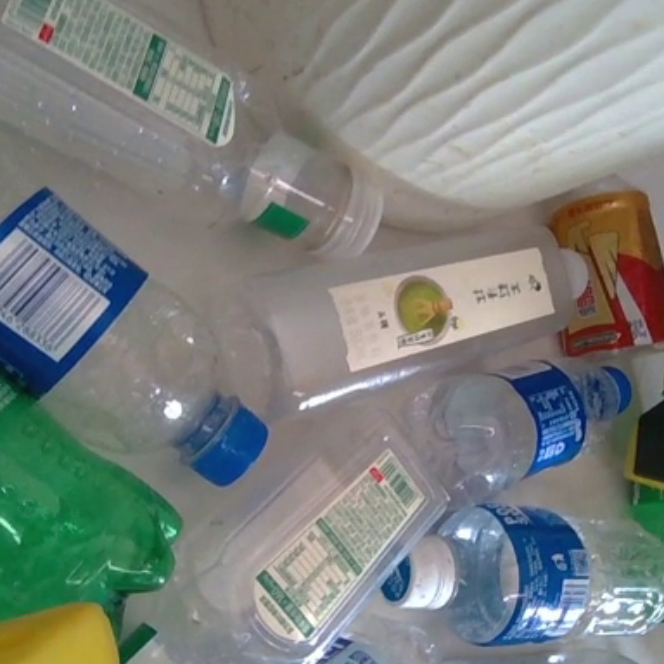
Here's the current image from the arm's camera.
Question: In image pixels, stepping by dx = x of the white-green label located at x=61, y=14 minus x of the white label located at x=403, y=315 moves you which way, left or right?
Answer: Left.

Question: If a cloth were dragged sideways across the view toward the right, which would be the final one it met, the white label located at x=403, y=315 or the blue label located at x=45, y=282?
Answer: The white label.

Question: Suppose the image is cut down the middle and the two halves trade places. Would the white-green label located at x=61, y=14 then sit in the right-hand half?
Answer: Yes.

